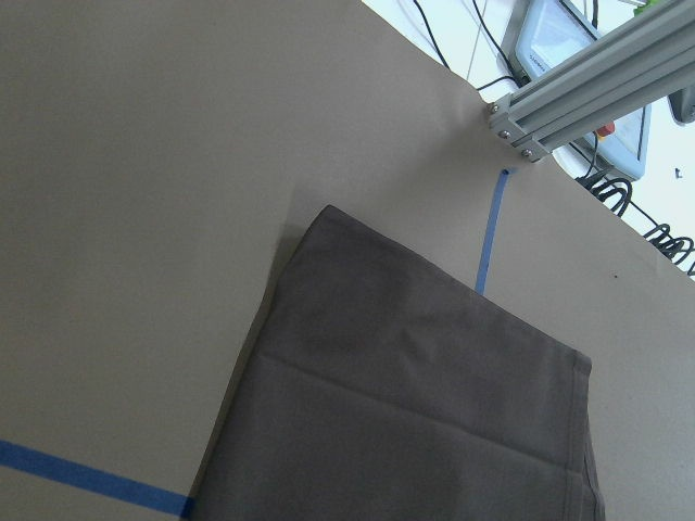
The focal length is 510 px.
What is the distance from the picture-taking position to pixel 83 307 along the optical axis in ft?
0.861

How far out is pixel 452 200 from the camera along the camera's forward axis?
1.430ft

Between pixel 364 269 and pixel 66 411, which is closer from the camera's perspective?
pixel 66 411

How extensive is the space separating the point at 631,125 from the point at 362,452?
745mm

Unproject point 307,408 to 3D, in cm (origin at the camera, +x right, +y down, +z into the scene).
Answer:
(-2.5, 9.0, 31.4)

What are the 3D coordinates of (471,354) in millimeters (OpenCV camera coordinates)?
(99, 73, 404)

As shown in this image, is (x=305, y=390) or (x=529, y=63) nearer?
(x=305, y=390)

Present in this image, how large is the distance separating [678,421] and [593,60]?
1.326ft

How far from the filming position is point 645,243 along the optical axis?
601 millimetres

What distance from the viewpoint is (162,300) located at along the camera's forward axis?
28.5 centimetres

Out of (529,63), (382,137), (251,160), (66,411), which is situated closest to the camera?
(66,411)

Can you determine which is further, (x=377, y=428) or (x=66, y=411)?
(x=377, y=428)

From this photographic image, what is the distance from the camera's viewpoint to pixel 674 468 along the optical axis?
1.724 ft

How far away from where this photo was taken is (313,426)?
314 mm

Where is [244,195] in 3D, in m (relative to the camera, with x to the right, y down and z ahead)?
(-0.067, -0.044, 0.329)

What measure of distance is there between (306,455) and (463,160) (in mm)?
288

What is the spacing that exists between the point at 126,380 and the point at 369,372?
0.155 meters

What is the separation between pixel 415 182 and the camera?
1.368 ft

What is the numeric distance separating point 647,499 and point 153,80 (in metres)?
0.563

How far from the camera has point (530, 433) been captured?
0.418 m

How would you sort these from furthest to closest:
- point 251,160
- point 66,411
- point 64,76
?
1. point 251,160
2. point 64,76
3. point 66,411

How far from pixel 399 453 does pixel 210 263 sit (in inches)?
7.05

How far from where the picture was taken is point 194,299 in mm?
295
